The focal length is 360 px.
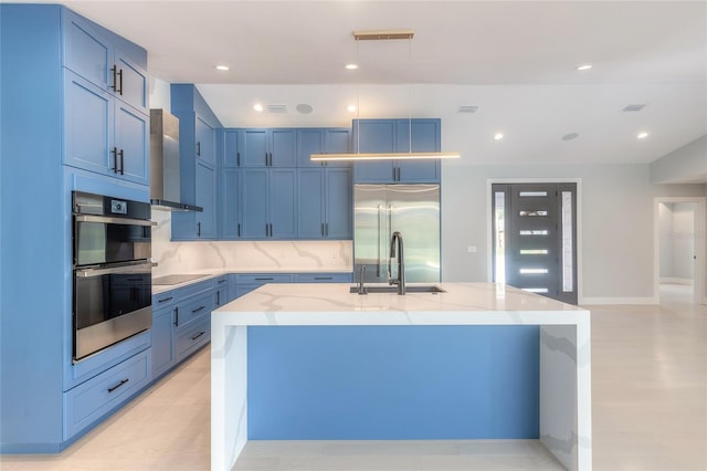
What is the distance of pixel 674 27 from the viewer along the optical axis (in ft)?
8.51

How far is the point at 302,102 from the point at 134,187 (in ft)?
8.18

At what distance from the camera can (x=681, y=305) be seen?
6645 millimetres

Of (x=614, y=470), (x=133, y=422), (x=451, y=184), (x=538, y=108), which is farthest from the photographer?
(x=451, y=184)

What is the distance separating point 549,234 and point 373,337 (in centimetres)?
574

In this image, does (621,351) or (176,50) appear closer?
(176,50)

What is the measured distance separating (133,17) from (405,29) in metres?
1.87

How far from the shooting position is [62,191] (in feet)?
7.28

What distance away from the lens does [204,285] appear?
409 centimetres

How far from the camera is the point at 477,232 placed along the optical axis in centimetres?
666

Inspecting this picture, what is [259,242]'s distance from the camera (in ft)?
17.9

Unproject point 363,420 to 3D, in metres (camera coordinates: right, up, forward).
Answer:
(0.07, -1.16, 2.28)

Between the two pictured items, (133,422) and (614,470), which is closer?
(614,470)

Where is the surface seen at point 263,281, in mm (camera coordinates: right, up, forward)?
(-1175, -598, 4754)

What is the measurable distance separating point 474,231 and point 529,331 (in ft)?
15.0

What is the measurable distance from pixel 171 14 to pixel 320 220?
9.92ft

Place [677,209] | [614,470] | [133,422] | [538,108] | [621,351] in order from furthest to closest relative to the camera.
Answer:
[677,209], [538,108], [621,351], [133,422], [614,470]

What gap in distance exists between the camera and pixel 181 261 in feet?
15.3

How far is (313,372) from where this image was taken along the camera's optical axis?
227 centimetres

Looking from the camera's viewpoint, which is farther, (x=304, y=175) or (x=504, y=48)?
(x=304, y=175)

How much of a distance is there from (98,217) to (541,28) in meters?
3.32

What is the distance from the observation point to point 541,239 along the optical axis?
6.77 m

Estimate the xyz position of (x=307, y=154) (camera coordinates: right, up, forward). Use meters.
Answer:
(-0.64, 1.13, 5.07)
